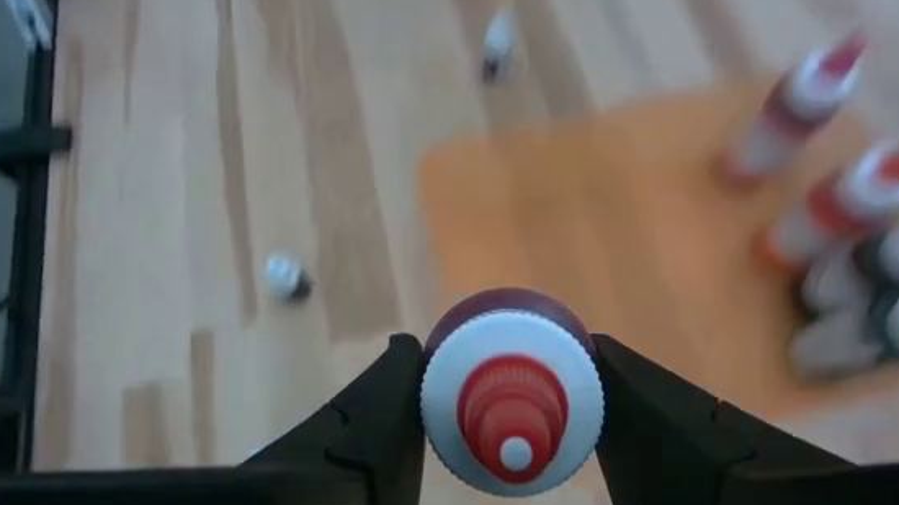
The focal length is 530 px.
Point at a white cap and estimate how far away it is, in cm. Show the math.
Position in the image: (440, 394)
Endpoints: (447, 337), (577, 468)
Span in the image = √((577 − 447)² + (468 − 337)²) = 185 px
True span ≈ 2.8 cm
Distance = focal length × true span ÷ span in the image = 530 × 2.8 ÷ 185 = 8.0 cm
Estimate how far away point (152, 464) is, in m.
0.311
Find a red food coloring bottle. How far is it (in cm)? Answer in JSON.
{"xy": [512, 399], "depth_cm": 7.4}
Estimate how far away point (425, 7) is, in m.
0.428
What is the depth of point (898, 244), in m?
0.244
